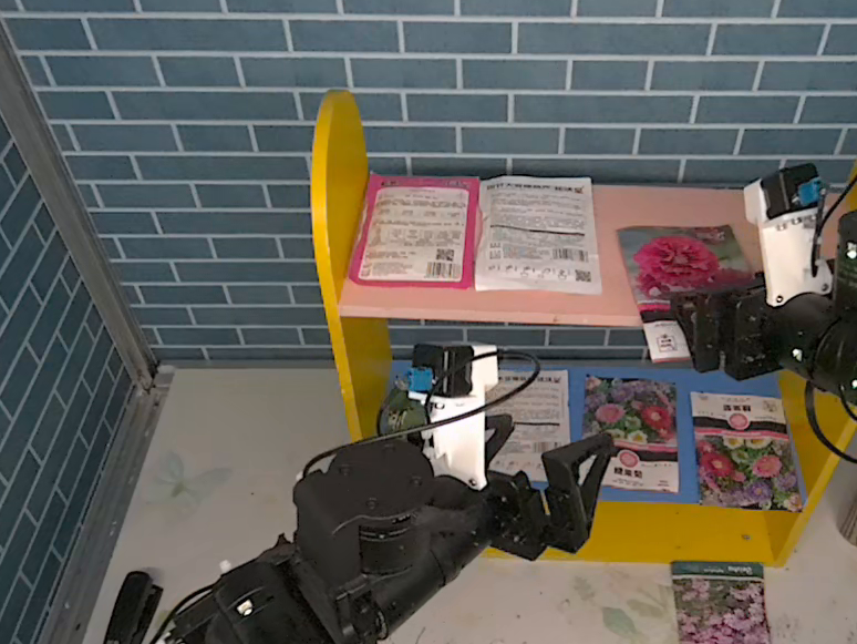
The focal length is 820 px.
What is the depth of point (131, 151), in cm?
100.5
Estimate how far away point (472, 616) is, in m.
0.975
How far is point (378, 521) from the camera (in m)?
0.413
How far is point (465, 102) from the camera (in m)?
0.951
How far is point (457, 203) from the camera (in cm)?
80.3
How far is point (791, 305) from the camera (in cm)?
58.1
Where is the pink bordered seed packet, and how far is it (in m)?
(414, 233), 0.770 m
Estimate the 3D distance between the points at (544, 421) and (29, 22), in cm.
71.2
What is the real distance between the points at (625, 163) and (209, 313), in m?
0.628
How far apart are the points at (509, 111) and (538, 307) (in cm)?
36.3
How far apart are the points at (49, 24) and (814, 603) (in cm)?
108.5
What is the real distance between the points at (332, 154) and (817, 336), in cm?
39.7
